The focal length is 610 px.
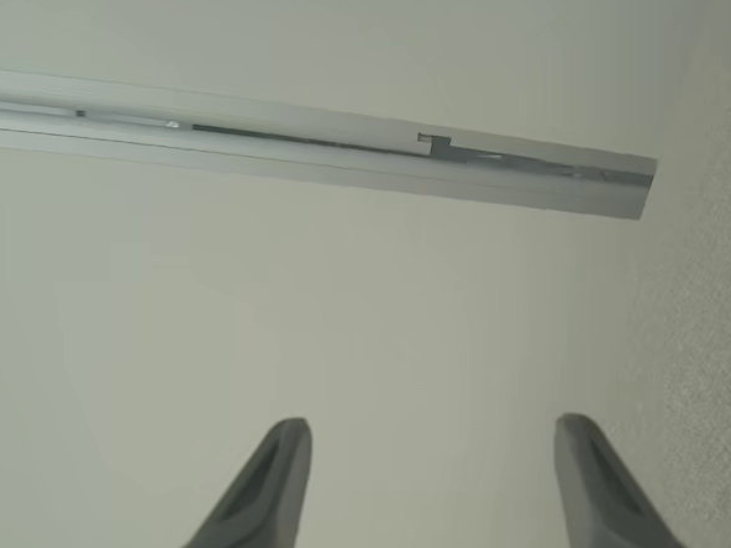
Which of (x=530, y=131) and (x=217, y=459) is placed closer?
(x=530, y=131)

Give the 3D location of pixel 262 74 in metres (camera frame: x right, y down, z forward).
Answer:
(-0.101, -0.195, 0.662)

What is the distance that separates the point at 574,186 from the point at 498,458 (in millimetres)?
380

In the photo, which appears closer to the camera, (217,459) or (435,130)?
(435,130)

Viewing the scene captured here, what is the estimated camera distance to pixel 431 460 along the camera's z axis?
2.706ft

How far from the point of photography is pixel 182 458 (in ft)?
2.78

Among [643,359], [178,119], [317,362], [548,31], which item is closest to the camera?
[643,359]

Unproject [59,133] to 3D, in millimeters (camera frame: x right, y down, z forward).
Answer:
(-314, -141, 693)

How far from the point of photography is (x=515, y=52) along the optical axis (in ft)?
2.08

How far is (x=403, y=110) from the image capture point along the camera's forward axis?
2.182ft

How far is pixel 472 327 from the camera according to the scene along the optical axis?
0.74m

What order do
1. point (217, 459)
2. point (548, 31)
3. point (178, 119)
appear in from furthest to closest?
point (217, 459)
point (178, 119)
point (548, 31)

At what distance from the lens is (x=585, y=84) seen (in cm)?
64.1

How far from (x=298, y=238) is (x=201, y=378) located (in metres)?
0.23

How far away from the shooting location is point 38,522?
90.6 cm

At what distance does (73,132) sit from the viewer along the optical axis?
691 millimetres

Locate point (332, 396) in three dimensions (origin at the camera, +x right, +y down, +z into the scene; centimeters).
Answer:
(-4.4, 16.1, 79.6)

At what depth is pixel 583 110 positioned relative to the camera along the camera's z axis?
0.65 metres

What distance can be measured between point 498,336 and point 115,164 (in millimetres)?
469

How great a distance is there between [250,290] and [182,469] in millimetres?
302

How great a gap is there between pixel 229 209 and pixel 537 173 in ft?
1.12

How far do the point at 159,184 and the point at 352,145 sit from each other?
8.38 inches

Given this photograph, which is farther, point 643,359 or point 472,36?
point 472,36
